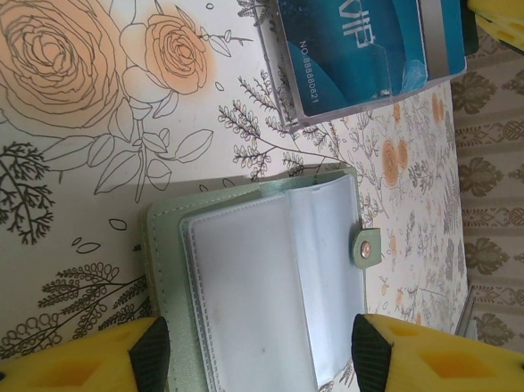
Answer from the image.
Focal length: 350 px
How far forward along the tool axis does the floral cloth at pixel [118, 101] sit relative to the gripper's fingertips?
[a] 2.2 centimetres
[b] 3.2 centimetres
[b]
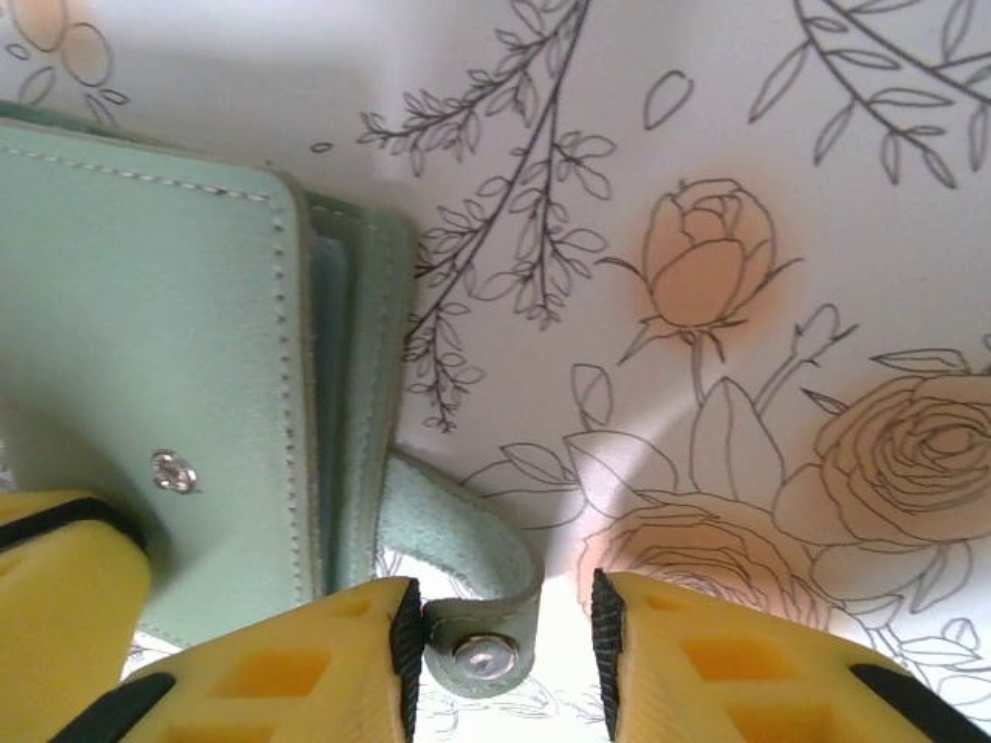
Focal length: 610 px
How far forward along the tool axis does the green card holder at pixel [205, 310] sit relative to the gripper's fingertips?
0.8 centimetres.
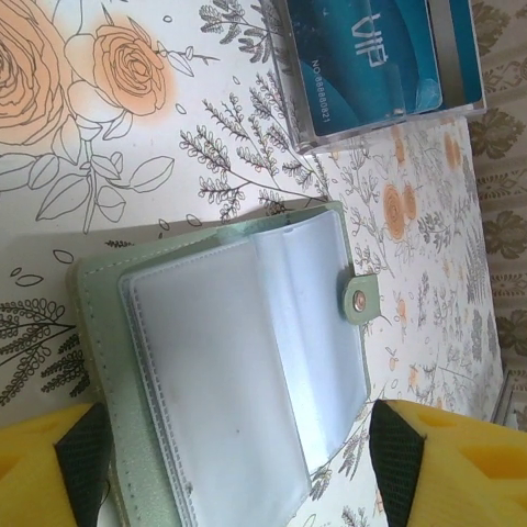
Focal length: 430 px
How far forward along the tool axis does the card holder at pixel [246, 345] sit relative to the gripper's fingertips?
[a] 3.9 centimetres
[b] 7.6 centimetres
[a]
